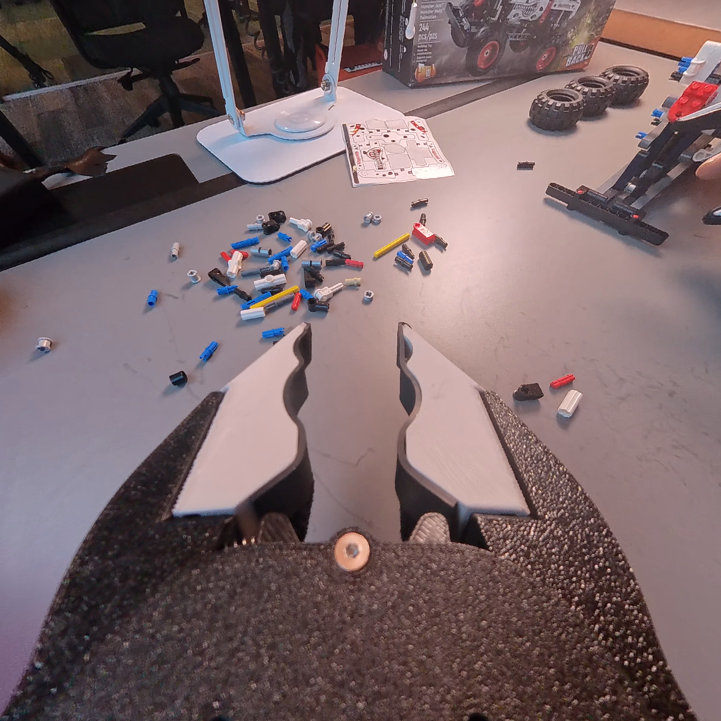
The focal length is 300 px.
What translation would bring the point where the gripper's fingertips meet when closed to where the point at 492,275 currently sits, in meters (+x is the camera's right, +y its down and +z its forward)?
(0.105, -0.053, 0.087)

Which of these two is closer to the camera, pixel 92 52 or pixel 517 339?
pixel 517 339

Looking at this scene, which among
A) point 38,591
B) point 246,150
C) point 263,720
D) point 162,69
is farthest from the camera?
point 162,69

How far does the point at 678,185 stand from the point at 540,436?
31.6cm

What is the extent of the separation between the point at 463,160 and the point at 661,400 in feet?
0.958

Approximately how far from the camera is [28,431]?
18.3 centimetres

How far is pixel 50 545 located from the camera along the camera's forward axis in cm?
15.2

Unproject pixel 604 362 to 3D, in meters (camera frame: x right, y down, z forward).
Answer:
(0.158, 0.001, 0.196)

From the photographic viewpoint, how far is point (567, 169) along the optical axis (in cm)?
31.3

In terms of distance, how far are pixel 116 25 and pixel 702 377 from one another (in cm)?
244.3

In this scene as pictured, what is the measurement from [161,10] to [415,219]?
2164 millimetres

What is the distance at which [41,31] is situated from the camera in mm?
2871

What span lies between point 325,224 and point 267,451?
0.240 meters

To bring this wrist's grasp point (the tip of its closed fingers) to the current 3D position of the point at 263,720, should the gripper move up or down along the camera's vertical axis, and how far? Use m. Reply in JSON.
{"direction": "down", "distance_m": 0.058}

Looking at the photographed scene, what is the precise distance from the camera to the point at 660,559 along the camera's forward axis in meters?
0.141

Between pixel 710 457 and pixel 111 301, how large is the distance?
0.404 metres

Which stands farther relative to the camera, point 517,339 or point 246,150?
point 246,150

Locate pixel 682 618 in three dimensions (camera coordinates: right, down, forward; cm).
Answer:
(13.8, 11.0, 13.0)

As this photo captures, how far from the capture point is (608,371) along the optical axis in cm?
19.2

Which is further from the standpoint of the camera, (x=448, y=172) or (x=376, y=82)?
(x=376, y=82)

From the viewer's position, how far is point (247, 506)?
63 millimetres

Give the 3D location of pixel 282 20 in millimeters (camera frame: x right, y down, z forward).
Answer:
(-402, -1744, 1553)

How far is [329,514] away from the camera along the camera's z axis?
0.156m

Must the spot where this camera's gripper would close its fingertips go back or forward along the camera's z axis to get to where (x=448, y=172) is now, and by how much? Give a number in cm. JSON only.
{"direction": "forward", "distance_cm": 16.3}

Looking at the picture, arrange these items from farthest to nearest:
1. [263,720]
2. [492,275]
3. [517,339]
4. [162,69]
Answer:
[162,69] > [492,275] > [517,339] > [263,720]

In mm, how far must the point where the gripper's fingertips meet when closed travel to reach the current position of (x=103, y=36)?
2299

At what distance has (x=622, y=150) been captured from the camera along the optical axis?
12.83 inches
